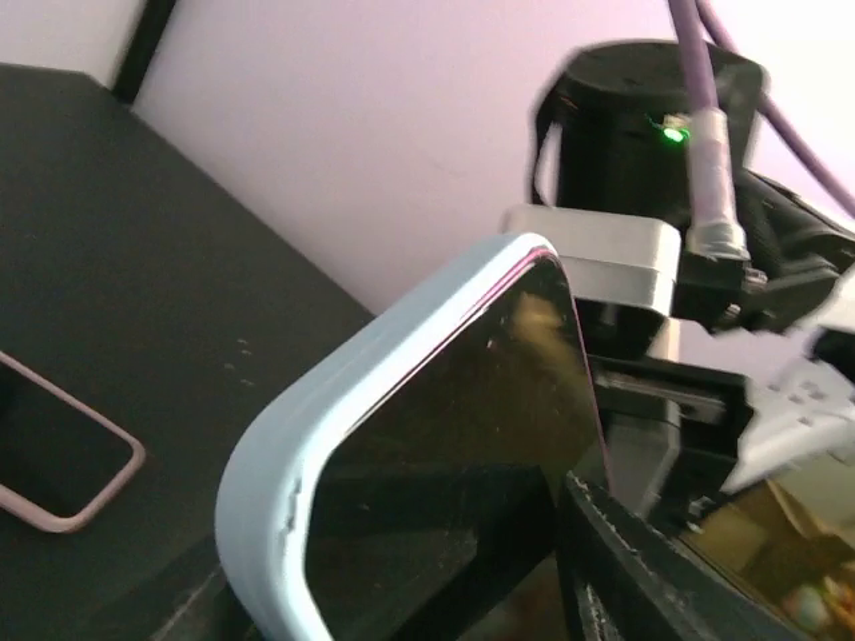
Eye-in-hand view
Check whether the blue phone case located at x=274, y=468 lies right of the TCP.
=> No
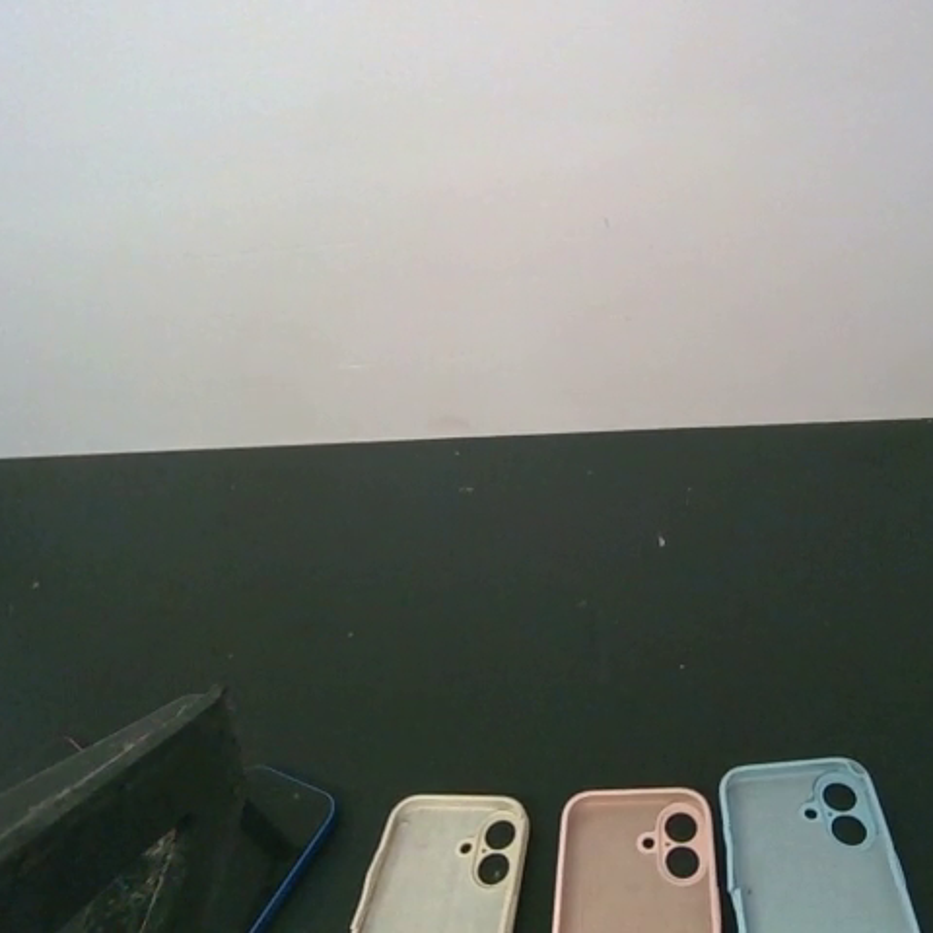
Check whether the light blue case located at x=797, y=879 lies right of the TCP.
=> Yes
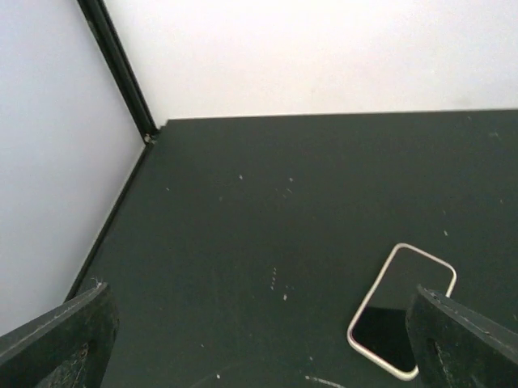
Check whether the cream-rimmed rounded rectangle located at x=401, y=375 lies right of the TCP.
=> Yes
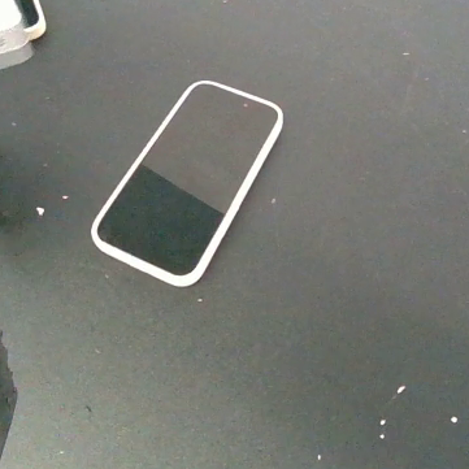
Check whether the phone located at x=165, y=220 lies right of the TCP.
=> No
